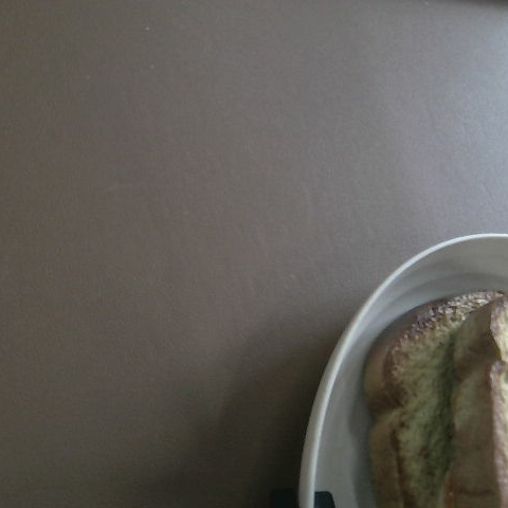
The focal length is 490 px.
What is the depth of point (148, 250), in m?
0.173
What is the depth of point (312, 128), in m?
0.212
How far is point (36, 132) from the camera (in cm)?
17.2
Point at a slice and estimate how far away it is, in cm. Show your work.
Position in the image: (409, 365)
Endpoints: (365, 379), (450, 403)
Span in the image = √((450 - 365)² + (403 - 379)²) = 88 px
True span ≈ 2.8 cm
Depth = focal length × true span / span in the image = 490 × 2.8 / 88 = 15.6 cm
